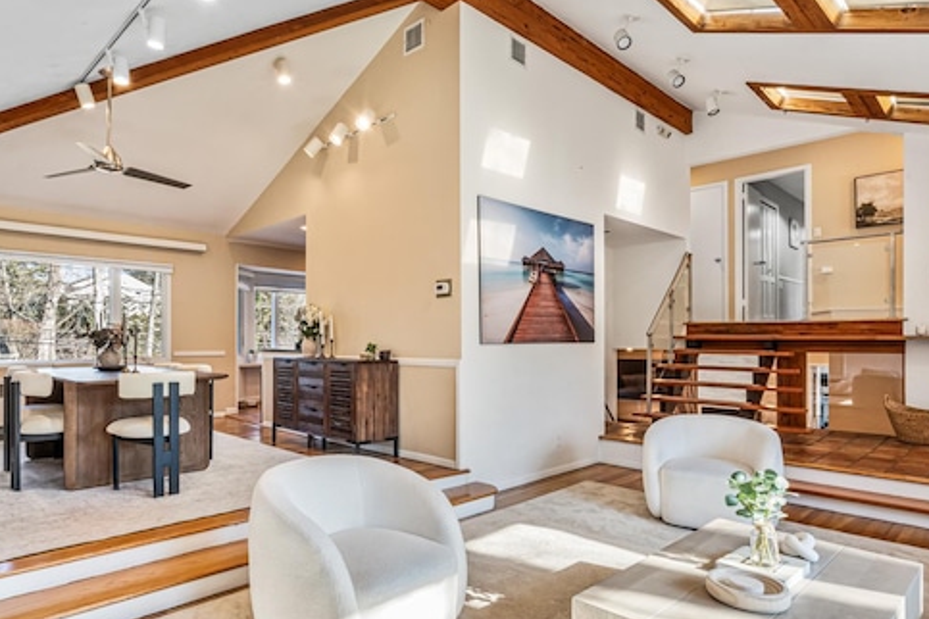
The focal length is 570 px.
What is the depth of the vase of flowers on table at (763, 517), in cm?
222.9
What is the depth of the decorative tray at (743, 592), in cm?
203.5
